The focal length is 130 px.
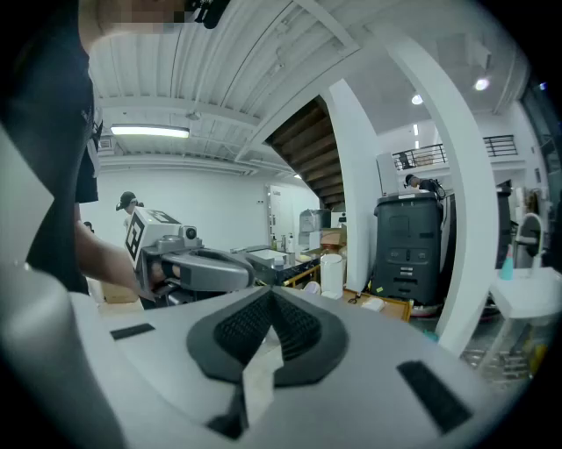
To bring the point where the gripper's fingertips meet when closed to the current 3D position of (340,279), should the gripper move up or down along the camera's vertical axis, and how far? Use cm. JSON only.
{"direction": "down", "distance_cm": 29.3}

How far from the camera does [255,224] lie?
362.7cm

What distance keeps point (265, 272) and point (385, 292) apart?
1078mm

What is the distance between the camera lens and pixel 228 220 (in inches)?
126.76

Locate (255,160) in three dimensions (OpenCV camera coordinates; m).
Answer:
(-0.453, -1.444, 2.842)

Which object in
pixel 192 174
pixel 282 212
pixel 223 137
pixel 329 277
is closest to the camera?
pixel 329 277

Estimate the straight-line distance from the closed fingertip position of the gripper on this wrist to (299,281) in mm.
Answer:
889

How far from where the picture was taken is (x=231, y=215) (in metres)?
3.263

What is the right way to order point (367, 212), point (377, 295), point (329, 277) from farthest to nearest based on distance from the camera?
point (367, 212) → point (377, 295) → point (329, 277)

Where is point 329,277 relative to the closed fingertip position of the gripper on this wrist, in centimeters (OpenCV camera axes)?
(33.7, 27.0, 62.8)

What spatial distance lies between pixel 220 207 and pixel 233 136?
5.417ft

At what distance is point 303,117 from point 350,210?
1586 millimetres

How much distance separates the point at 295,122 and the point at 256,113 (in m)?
0.623

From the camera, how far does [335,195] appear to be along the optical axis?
298.3cm

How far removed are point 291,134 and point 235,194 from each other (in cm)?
200.4

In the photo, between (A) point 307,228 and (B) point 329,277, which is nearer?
(B) point 329,277

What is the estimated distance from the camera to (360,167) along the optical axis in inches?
47.21

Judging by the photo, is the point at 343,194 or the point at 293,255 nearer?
the point at 293,255

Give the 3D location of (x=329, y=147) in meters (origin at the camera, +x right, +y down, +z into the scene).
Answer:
(0.936, -1.308, 1.993)

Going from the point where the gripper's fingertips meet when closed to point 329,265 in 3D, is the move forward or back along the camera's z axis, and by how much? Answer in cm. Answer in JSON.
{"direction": "forward", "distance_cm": 62.3}

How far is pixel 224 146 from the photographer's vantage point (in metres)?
2.580

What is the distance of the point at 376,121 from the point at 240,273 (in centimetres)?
485.8

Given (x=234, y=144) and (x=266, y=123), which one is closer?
(x=266, y=123)

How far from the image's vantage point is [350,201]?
1073mm

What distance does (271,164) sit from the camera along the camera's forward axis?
3115 millimetres

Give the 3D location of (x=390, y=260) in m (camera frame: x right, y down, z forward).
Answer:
(0.975, 0.304, 0.895)

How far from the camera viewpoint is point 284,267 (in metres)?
0.865
